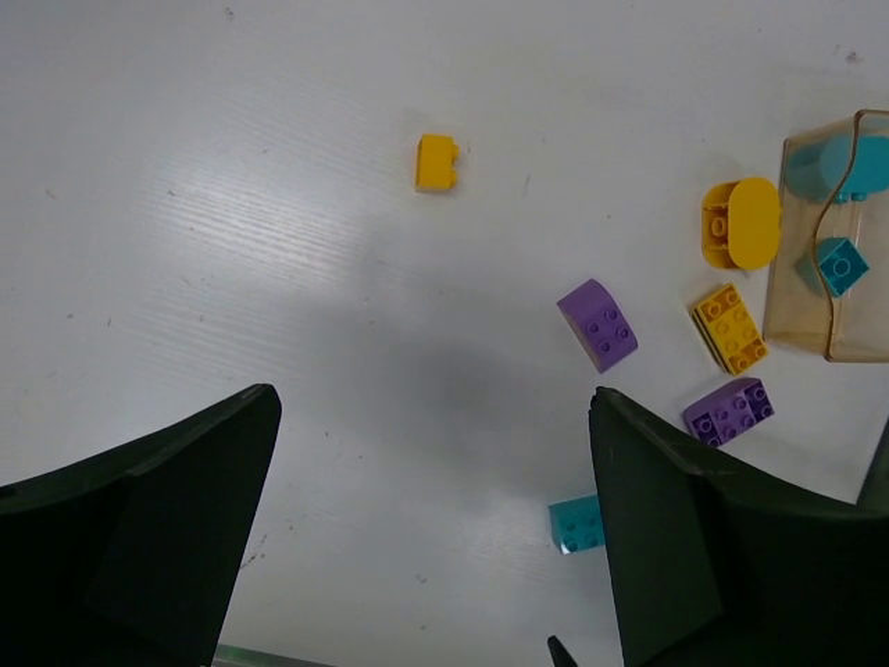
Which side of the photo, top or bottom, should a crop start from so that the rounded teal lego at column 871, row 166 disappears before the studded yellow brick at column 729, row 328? top
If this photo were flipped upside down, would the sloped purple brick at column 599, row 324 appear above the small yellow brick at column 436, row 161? yes
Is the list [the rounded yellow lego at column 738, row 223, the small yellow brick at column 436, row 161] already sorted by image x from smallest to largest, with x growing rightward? no
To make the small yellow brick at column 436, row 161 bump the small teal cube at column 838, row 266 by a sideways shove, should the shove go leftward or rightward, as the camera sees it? rightward
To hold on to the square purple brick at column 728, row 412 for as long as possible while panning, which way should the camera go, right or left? right
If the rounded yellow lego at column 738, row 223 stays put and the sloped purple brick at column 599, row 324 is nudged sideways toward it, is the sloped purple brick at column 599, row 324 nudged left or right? right
